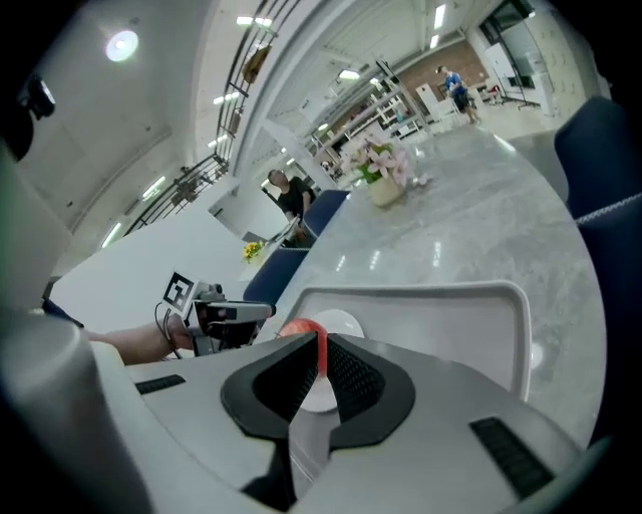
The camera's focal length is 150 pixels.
viewer distance to the point at 381,150 (m)	0.3
farther target (the point at 210,247, the point at 286,196)	point at 210,247
foreground pick, the point at 200,148 vs the plate @ 342,323	plate @ 342,323
the point at 315,297 z distance from camera (m)	0.3
the point at 278,243 camera distance (m)	1.2
the point at 215,252 observed depth (m)	2.5
direct distance the point at 210,247–the plate @ 342,323 (m)	3.0
